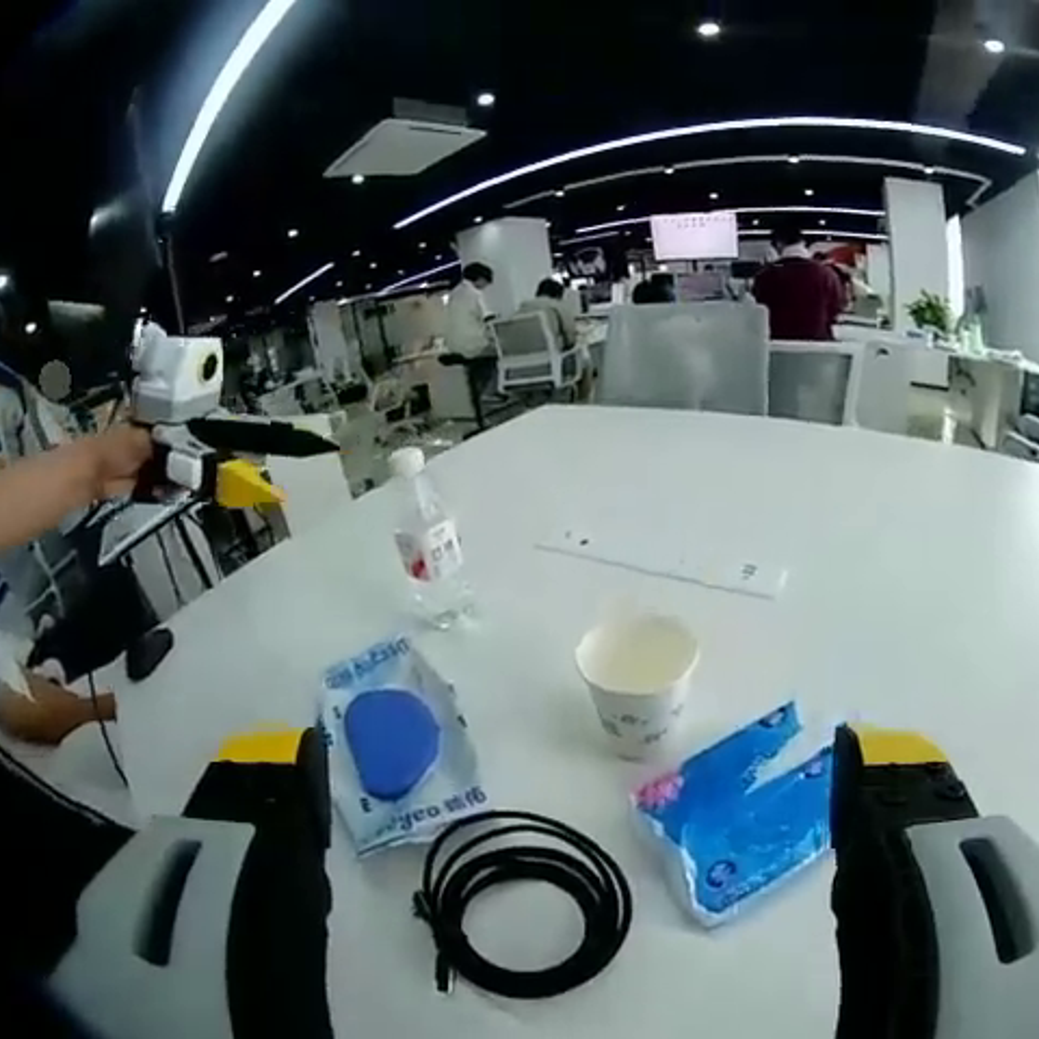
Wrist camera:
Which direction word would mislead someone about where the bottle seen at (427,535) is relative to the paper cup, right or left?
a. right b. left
a
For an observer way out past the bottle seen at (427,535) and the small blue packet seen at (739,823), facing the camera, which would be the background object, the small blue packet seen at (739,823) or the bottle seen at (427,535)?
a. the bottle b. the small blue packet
b
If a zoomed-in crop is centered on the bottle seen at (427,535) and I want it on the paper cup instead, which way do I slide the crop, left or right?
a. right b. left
a
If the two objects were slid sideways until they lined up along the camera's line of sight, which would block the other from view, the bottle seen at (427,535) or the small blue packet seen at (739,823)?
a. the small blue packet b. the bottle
a
